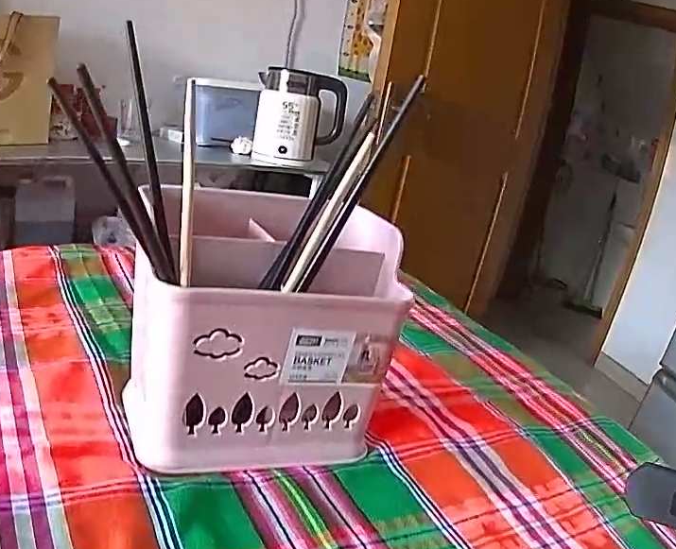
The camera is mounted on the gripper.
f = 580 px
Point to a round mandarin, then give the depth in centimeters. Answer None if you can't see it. None
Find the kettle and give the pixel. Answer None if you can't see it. column 297, row 112
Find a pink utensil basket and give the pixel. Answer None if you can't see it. column 261, row 368
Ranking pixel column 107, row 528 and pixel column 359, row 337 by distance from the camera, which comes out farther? Pixel column 359, row 337.
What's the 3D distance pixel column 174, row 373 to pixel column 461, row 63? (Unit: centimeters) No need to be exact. 155 cm.
